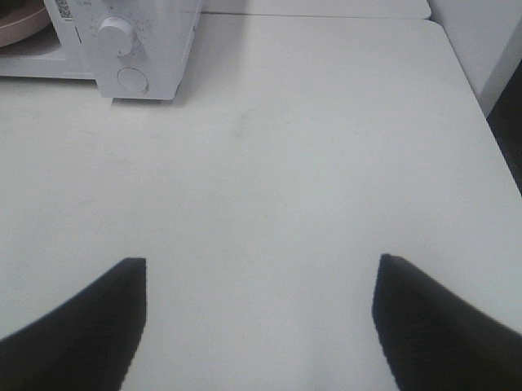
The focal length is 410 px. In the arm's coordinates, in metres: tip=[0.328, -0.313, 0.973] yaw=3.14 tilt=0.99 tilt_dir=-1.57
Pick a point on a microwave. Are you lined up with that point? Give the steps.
Microwave: pixel (129, 45)
Going straight down, the gripper lands: below the picture
Gap right in the picture ≈ -0.135 m
Gap up in the picture ≈ 0.332 m
Picture right, in the arm's axes = (cos(yaw), sin(yaw)) = (cos(3.14), sin(3.14)) = (-1.000, 0.002)
Picture up, in the arm's axes = (-sin(yaw), cos(yaw)) = (-0.002, -1.000)
Move = gap right · picture right + gap up · picture up = -0.135 · (-1.000, 0.002) + 0.332 · (-0.002, -1.000) = (0.134, -0.332) m
New position = tip + move = (0.328, -0.313) + (0.134, -0.332) = (0.462, -0.645) m
Distance to move = √(0.134² + (-0.332)²) = 0.358 m
Lined up (within 0.02 m)? 0.358 ≥ 0.02, so no
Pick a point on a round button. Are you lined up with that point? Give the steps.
Round button: pixel (117, 32)
Going straight down, the gripper lands: below the picture
Gap right in the picture ≈ -0.144 m
Gap up in the picture ≈ 0.332 m
Picture right, in the arm's axes = (cos(yaw), sin(yaw)) = (cos(3.14), sin(3.14)) = (-1.000, 0.002)
Picture up, in the arm's axes = (-sin(yaw), cos(yaw)) = (-0.002, -1.000)
Move = gap right · picture right + gap up · picture up = -0.144 · (-1.000, 0.002) + 0.332 · (-0.002, -1.000) = (0.143, -0.332) m
New position = tip + move = (0.328, -0.313) + (0.143, -0.332) = (0.471, -0.645) m
Distance to move = √(0.143² + (-0.332)²) = 0.361 m
Lined up (within 0.02 m)? 0.361 ≥ 0.02, so no
